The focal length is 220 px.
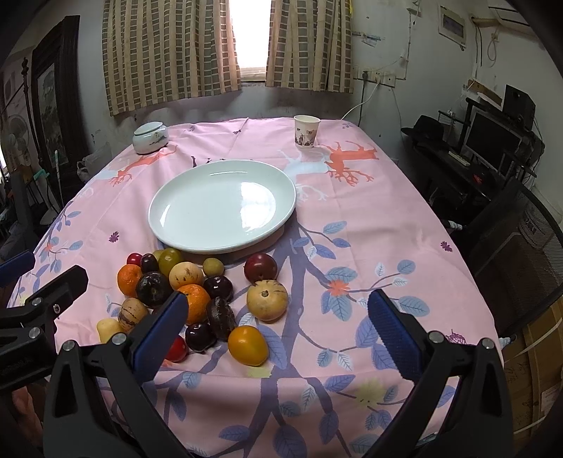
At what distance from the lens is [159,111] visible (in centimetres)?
109.4

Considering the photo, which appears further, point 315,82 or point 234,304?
point 315,82

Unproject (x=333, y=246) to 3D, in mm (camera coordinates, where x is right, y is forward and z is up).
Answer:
(80, 310, -23)

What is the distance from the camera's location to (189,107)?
3.629 ft

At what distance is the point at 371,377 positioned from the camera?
156mm

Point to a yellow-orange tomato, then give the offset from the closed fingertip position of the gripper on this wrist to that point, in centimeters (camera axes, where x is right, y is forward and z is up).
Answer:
[247,345], offset (-3.0, 5.0, -7.0)

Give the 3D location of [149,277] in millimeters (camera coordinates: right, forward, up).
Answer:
(-156, 222, -56)

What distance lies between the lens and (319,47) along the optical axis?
2.465 ft

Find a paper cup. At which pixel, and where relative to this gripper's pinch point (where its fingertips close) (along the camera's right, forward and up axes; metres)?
(306, 132), offset (0.073, 0.403, 0.296)

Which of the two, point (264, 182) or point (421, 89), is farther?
point (421, 89)

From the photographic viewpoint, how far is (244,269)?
0.255m

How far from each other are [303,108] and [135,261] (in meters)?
1.215

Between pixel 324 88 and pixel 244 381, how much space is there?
1.193 metres

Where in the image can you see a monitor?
[491, 141]

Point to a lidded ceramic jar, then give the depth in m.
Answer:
[150,137], 0.571 m

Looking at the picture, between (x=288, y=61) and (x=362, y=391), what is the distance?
1245 millimetres

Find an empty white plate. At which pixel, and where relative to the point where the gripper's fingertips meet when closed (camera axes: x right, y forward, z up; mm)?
[222,211], offset (-98, 231, 68)

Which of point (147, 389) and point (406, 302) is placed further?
point (406, 302)

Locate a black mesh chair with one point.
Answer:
[521, 247]

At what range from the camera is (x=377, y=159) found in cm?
50.6

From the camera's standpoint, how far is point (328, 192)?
40.6cm

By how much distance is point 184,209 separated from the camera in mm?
364

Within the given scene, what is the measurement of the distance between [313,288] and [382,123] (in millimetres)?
1313
